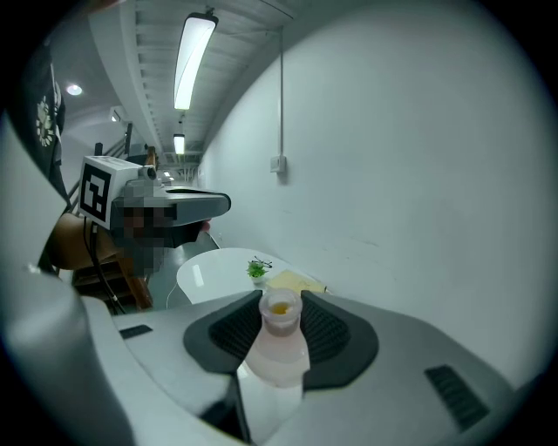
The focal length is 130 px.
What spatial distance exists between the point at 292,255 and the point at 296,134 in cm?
65.7

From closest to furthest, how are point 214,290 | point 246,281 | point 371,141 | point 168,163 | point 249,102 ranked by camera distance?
1. point 371,141
2. point 214,290
3. point 246,281
4. point 249,102
5. point 168,163

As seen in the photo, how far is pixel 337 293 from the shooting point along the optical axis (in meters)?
0.528

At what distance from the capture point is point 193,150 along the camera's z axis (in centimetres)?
304.6

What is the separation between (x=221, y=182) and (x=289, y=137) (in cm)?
137.4

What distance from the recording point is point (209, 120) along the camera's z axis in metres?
1.973

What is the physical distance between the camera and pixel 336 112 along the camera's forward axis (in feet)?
1.336

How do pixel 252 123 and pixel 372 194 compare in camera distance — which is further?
pixel 252 123

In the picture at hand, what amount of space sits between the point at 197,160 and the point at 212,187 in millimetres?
2610

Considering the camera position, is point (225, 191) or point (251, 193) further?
point (225, 191)

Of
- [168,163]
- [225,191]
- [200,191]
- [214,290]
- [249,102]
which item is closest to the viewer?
[200,191]

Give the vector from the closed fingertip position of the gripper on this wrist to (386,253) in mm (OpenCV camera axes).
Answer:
(364, 47, 258)

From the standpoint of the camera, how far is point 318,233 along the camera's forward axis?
0.583 meters

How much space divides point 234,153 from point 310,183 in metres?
1.033

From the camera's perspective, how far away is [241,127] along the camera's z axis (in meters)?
1.059

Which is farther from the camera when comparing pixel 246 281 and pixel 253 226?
pixel 253 226

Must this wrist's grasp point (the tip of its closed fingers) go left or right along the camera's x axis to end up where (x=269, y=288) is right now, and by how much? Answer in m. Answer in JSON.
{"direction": "left", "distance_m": 0.035}

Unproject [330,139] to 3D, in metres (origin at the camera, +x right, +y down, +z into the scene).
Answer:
(0.206, -0.340, 0.459)

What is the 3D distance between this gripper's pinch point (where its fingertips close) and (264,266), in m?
0.683

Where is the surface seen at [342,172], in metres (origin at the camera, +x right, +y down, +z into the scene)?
(0.236, -0.197, 0.453)

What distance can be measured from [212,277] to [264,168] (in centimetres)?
74.0

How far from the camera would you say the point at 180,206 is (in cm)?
12.2

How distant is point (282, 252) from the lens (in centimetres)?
82.0

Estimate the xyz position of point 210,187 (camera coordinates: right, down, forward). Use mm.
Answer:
(-1357, -711, 2362)

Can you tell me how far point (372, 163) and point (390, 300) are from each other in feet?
1.588

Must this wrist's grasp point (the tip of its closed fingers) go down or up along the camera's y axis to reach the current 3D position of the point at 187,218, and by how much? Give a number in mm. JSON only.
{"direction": "up", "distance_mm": 59}

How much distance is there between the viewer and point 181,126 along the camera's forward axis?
1.947 m
